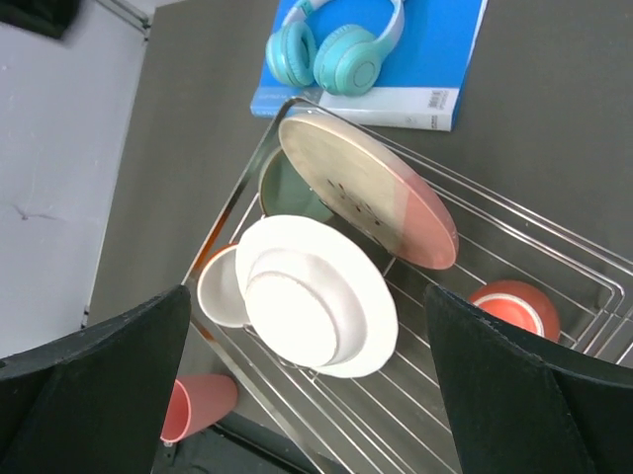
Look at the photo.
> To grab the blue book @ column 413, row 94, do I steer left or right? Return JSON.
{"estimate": "right"}
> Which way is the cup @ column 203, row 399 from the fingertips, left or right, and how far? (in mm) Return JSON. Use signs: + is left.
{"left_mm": 144}
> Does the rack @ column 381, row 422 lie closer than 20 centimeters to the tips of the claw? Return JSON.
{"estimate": false}
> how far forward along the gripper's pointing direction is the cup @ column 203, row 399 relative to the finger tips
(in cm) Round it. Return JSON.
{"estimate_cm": 8}
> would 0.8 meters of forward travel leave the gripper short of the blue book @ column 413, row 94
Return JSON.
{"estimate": false}
